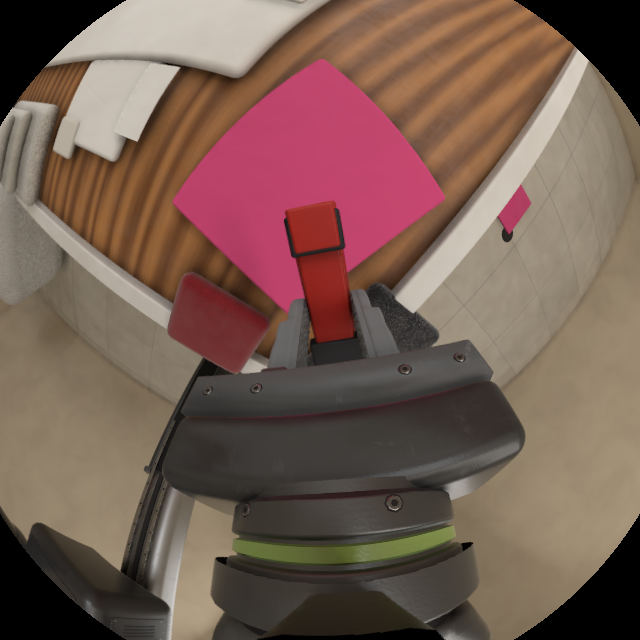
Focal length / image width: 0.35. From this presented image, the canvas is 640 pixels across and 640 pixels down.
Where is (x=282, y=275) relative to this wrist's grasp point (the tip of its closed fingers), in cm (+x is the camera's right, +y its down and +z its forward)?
(-5.7, -4.9, 13.1)

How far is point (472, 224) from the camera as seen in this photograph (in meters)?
0.240

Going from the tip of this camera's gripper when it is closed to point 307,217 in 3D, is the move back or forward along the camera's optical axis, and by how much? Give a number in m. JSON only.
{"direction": "back", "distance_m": 0.043}

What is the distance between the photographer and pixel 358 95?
168 millimetres

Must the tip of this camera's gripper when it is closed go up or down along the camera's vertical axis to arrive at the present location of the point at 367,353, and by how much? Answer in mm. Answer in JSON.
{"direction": "down", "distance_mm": 25}

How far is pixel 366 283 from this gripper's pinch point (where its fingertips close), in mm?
172

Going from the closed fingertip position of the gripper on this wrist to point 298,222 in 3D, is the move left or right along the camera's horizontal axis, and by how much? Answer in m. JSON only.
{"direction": "left", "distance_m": 0.019}

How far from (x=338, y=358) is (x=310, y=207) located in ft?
0.354

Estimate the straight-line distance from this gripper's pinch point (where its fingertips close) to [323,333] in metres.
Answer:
0.020

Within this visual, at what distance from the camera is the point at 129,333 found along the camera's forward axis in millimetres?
1276

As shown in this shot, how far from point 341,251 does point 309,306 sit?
4.3cm

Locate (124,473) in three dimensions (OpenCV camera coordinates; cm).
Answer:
(-146.2, 114.8, 94.1)

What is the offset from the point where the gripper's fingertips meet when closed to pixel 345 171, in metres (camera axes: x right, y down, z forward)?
(0.023, -0.164, 0.060)

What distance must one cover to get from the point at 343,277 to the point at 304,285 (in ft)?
0.085

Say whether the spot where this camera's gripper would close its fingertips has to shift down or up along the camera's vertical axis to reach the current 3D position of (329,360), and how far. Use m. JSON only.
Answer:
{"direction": "down", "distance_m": 0.041}

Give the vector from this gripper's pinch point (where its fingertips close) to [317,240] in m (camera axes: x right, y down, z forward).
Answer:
(-0.008, -0.037, -0.036)

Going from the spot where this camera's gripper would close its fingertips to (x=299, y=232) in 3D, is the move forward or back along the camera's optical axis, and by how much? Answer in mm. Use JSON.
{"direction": "back", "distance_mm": 39}

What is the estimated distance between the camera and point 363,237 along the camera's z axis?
10.49 inches

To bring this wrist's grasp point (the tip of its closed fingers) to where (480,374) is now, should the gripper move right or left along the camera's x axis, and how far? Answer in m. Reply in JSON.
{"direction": "right", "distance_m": 0.045}

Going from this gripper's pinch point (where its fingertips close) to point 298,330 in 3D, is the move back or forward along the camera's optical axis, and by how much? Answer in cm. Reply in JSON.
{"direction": "back", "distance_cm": 3.9}
